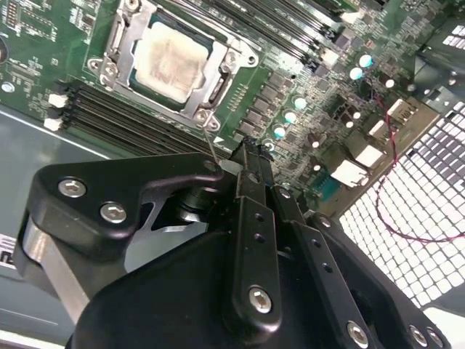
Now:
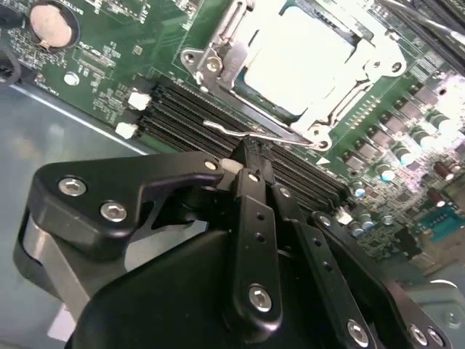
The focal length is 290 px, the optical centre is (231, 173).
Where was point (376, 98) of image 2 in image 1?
[244, 85]
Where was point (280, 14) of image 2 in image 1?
[149, 28]
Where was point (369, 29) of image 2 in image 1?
[222, 33]
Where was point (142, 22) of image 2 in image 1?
[54, 40]
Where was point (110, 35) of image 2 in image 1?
[32, 51]
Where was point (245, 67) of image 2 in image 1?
[134, 69]
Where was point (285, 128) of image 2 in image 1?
[178, 114]
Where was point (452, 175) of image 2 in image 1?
[318, 143]
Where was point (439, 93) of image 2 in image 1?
[291, 77]
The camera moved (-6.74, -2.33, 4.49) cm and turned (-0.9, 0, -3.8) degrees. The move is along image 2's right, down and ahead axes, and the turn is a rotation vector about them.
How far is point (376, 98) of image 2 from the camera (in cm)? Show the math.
In image 1: (244, 85)
Lens distortion: small
Without the rotation = (244, 85) rotated by (0.9, 0, 3.8) degrees = (250, 81)
Disparity in x = 250 - 376 = -126 px
Pixels from centre = 250 - 231 = 19 px
Depth = (focal length × move right - pixels from centre × move ahead) / disparity = (290 × (-6.74) - 19 × 4.49) / (-126) = (-1954.6 - 85.31) / (-126) = -2039.91 / (-126) = 16.2 cm
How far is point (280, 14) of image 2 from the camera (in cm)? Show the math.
In image 1: (149, 28)
Lens distortion: small
Without the rotation = (149, 28) rotated by (0.9, 0, 3.8) degrees = (158, 17)
Disparity in x = 158 - 280 = -122 px
Pixels from centre = 158 - 231 = -73 px
Depth = (focal length × move right - pixels from centre × move ahead) / disparity = (290 × (-6.74) - (-73) × 4.49) / (-122) = (-1954.6 - (-327.77)) / (-122) = -1626.83 / (-122) = 13.3 cm
